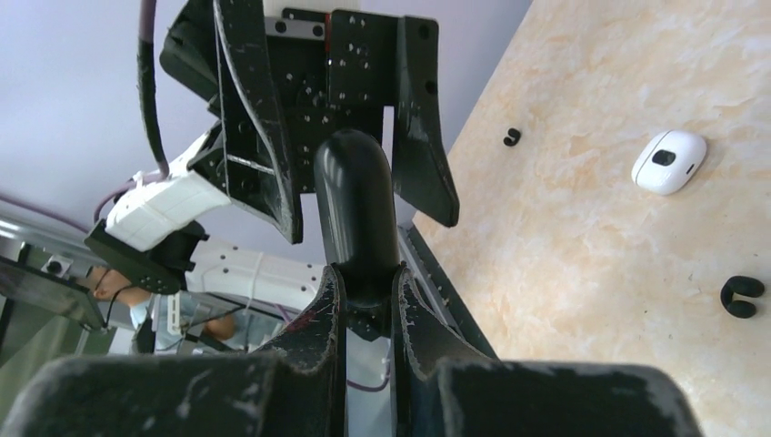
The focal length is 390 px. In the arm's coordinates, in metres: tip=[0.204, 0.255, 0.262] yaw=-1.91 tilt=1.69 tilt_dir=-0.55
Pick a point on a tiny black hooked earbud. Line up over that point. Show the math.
Tiny black hooked earbud: at (745, 286)
Where the gripper would land: below the picture
Gap right in the picture ≈ 0.057 m
Gap up in the picture ≈ 0.066 m
Picture right, in the arm's axes = (cos(yaw), sin(yaw)) = (cos(-1.91), sin(-1.91)) = (-0.333, -0.943)
Picture up, in the arm's axes = (-sin(yaw), cos(yaw)) = (0.943, -0.333)
Move = gap right · picture right + gap up · picture up = 0.057 · (-0.333, -0.943) + 0.066 · (0.943, -0.333) = (0.043, -0.076) m
New position = tip + move = (0.204, 0.255) + (0.043, -0.076) = (0.247, 0.179) m
Length of the move = √(0.043² + (-0.076)²) = 0.087 m
Already lined up (within 0.02 m)? 0.087 ≥ 0.02, so no
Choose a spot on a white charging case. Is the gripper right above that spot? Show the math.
White charging case: at (670, 159)
Where the gripper would land: below the picture
Gap right in the picture ≈ 0.088 m
Gap up in the picture ≈ 0.172 m
Picture right, in the arm's axes = (cos(yaw), sin(yaw)) = (cos(-1.91), sin(-1.91)) = (-0.333, -0.943)
Picture up, in the arm's axes = (-sin(yaw), cos(yaw)) = (0.943, -0.333)
Move = gap right · picture right + gap up · picture up = 0.088 · (-0.333, -0.943) + 0.172 · (0.943, -0.333) = (0.133, -0.140) m
New position = tip + move = (0.204, 0.255) + (0.133, -0.140) = (0.337, 0.115) m
Length of the move = √(0.133² + (-0.140)²) = 0.193 m
Lined up (within 0.02 m)? 0.193 ≥ 0.02, so no
